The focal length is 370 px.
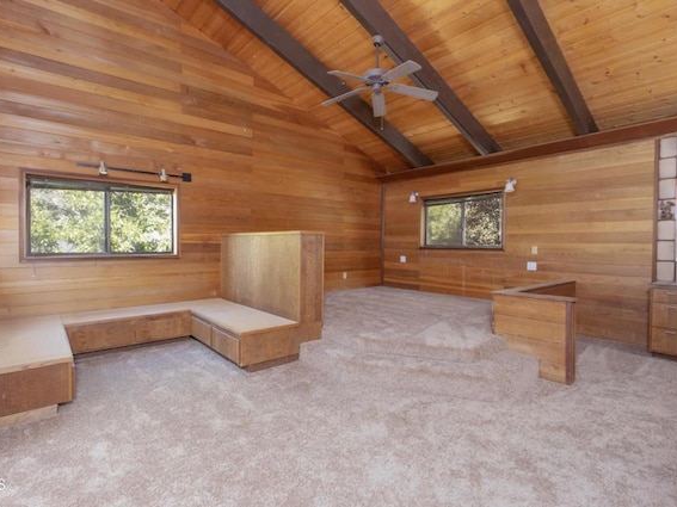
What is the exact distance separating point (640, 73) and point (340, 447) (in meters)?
4.68

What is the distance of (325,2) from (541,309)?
4071 mm

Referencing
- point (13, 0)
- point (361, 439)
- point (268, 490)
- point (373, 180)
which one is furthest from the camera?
point (373, 180)

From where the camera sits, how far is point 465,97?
4.92 m

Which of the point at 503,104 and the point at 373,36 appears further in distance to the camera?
the point at 503,104

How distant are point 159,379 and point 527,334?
11.1 feet

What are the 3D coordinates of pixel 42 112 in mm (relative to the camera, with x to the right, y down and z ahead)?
(-3262, -1551, 4022)

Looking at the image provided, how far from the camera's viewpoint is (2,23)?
383cm

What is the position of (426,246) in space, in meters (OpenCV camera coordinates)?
(1.59, -0.13, 6.63)

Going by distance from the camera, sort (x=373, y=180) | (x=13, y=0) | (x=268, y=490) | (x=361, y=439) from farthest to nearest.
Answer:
1. (x=373, y=180)
2. (x=13, y=0)
3. (x=361, y=439)
4. (x=268, y=490)

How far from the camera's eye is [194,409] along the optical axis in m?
2.75

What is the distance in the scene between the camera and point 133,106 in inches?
180

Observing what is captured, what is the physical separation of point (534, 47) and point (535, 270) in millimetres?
2911

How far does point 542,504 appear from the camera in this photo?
1778 millimetres

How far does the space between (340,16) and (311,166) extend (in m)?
2.41

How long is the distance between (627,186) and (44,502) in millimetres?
5915

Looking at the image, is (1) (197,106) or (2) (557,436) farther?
(1) (197,106)

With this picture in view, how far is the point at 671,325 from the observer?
378cm

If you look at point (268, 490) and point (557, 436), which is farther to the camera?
point (557, 436)

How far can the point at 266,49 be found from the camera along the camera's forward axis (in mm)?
5221

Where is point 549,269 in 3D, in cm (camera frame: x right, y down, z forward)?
(293, 22, 511)

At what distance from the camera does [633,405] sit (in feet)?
9.36

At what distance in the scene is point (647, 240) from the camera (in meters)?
4.30
